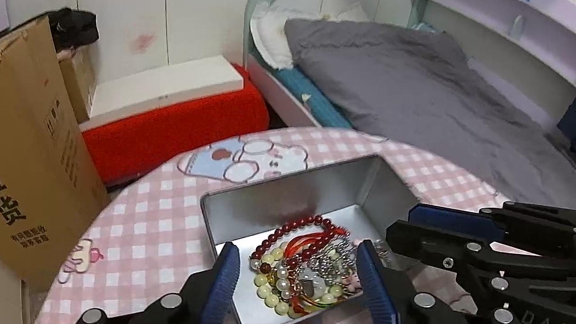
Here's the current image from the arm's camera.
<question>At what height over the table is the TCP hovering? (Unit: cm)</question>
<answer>Approximately 8.3cm</answer>
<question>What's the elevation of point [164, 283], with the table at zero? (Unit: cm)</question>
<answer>Approximately 0.0cm</answer>
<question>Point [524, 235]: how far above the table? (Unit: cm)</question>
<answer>Approximately 10.9cm</answer>
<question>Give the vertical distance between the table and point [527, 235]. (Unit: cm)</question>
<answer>Approximately 11.1cm</answer>
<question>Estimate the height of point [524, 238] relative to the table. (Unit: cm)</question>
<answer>Approximately 10.8cm</answer>
